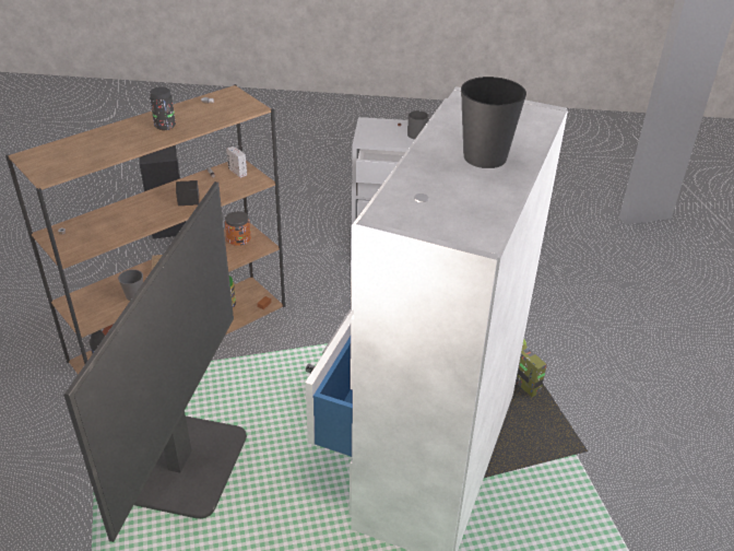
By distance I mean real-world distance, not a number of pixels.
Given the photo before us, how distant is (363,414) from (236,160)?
1637 millimetres

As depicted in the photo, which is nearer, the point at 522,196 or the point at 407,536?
the point at 522,196

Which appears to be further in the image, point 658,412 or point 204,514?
point 658,412

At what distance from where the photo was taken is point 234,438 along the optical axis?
1.60 m

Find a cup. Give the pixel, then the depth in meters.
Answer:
(489, 120), 1.099 meters

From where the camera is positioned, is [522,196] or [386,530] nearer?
[522,196]

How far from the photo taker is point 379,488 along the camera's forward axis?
1.35 m

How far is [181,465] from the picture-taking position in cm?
153.7

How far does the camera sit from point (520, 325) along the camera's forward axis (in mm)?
1477

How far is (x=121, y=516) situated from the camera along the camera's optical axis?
4.195 feet

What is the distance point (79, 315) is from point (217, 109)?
792 millimetres

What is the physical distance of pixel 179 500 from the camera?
1489 mm

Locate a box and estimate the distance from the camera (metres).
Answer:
[530,372], 1.692 metres

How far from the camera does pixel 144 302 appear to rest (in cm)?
123.9

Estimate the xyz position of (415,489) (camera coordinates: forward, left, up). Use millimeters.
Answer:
(1317, -79, -348)

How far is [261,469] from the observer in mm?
1559

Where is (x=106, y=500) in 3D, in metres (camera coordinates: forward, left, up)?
(1.215, 0.391, -0.337)

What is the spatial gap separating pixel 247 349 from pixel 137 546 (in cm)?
147.7

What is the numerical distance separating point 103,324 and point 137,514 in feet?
3.93

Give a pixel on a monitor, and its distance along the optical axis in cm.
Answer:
(160,384), 134.7 cm
